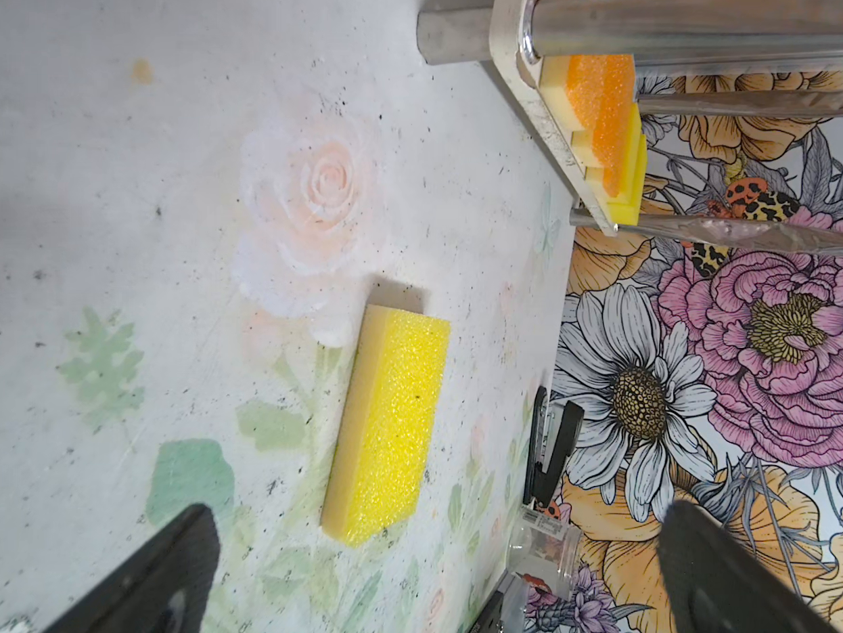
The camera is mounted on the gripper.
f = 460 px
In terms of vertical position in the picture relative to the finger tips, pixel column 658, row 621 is further down.
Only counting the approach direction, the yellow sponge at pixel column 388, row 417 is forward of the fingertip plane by 123mm.
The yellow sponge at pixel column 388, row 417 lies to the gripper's left.
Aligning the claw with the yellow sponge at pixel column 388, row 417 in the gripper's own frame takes 30mm to the left and 86mm down.
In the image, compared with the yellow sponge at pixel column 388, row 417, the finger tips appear lower.
